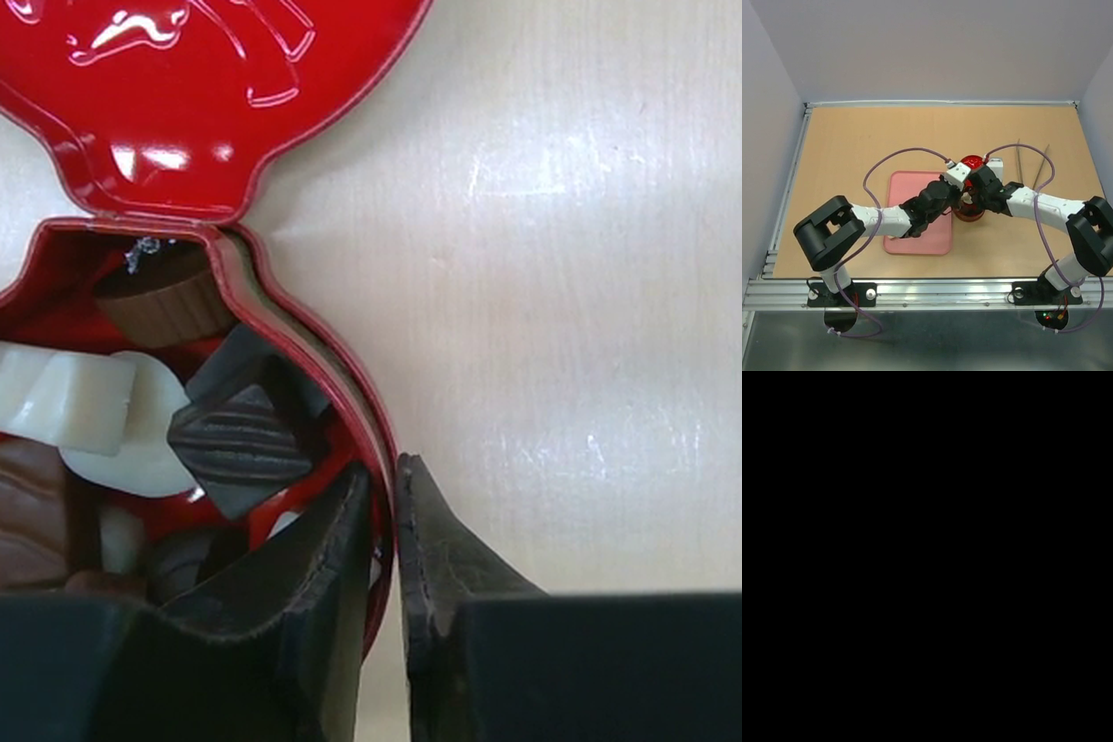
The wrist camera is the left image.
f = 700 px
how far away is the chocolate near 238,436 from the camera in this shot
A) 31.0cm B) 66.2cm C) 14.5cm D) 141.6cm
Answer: C) 14.5cm
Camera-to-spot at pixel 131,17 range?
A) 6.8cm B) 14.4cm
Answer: B) 14.4cm
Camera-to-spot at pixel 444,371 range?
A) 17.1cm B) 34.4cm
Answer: A) 17.1cm
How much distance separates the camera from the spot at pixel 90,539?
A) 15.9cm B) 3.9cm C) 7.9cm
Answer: A) 15.9cm
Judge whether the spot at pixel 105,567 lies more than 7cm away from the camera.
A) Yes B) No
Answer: A) Yes
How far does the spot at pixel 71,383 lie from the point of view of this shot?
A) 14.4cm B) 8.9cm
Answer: A) 14.4cm
